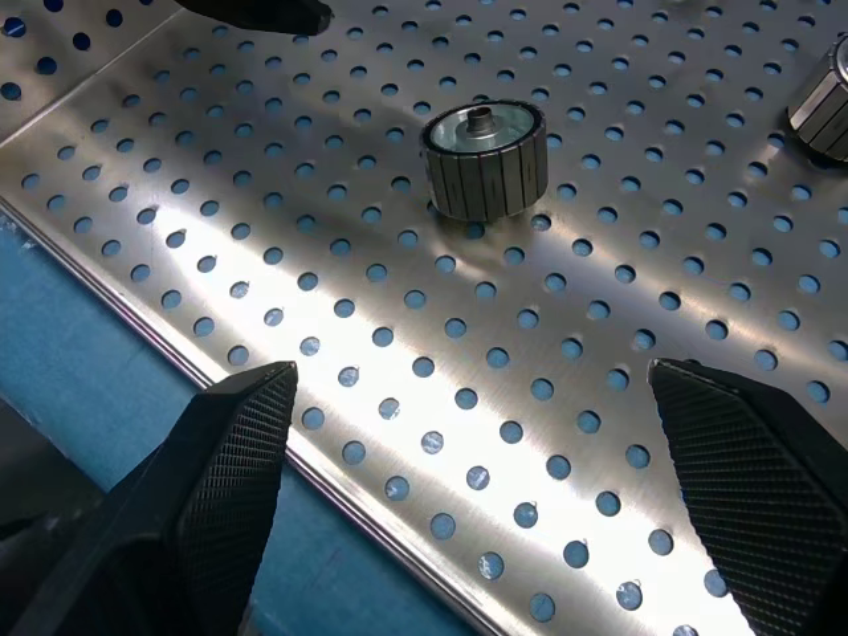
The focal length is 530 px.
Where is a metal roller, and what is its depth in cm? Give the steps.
Position in the image: (484, 149)
Edge pixels: (427, 166), (546, 156)
Size in pixels = sqrt((546 - 427)^2 + (166 - 156)^2) = 119 px
True size ≈ 4.0 cm
Depth = focal length * true size / size in pixels = 530 * 4.0 / 119 = 17.8 cm
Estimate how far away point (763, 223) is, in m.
0.189
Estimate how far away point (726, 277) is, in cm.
18.2
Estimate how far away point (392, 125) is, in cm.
22.0
